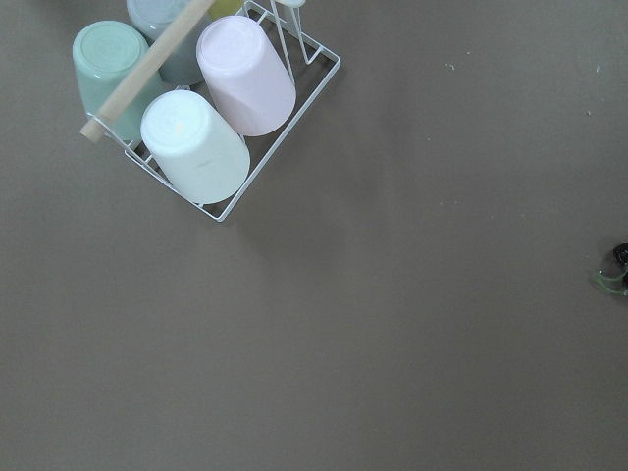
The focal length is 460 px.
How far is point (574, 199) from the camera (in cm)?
48.9
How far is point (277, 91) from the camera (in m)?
0.390
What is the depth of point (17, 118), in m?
0.514
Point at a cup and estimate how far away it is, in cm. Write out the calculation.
Pixel: (249, 83)
Edge pixels: (217, 20), (272, 130)
Span in pixels = √((272 - 217)² + (130 - 20)²) = 123 px
Real span ≈ 10.0 cm
Depth = focal length · real span / span in pixels = 460 · 10.0 / 123 = 37.4 cm
